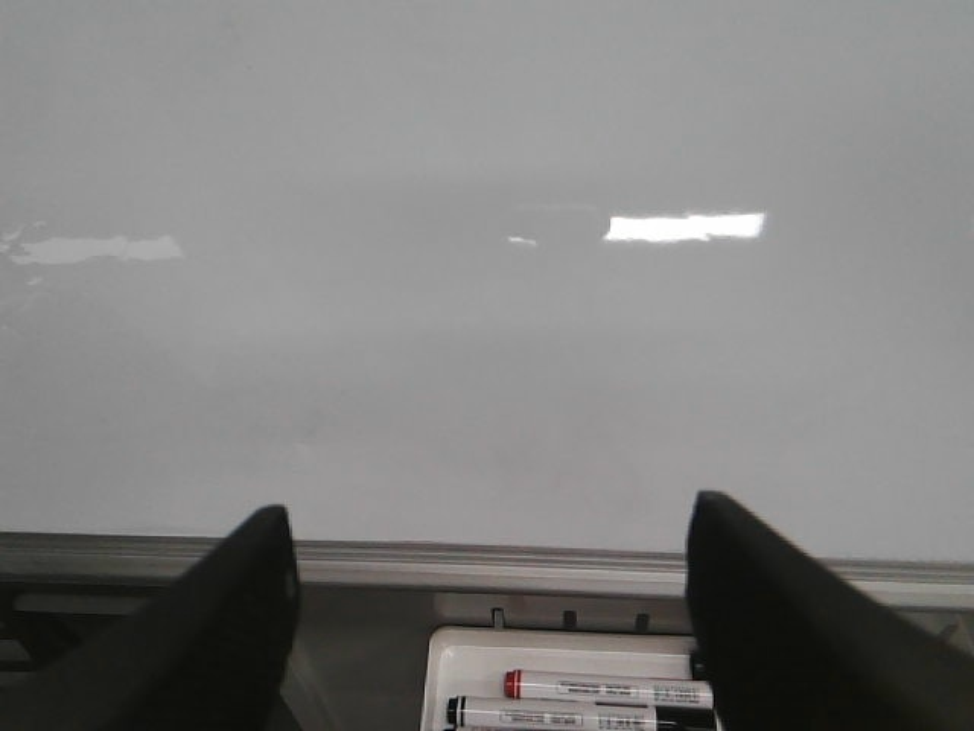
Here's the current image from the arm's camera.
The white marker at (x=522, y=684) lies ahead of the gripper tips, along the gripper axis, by 0.225m.
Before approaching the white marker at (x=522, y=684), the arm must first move 0.019m to the right and 0.248m down.
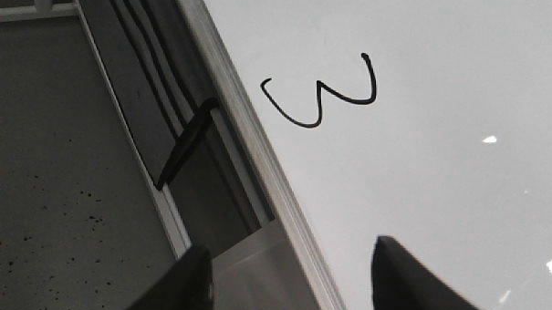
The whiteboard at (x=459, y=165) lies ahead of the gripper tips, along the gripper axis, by 0.160m.
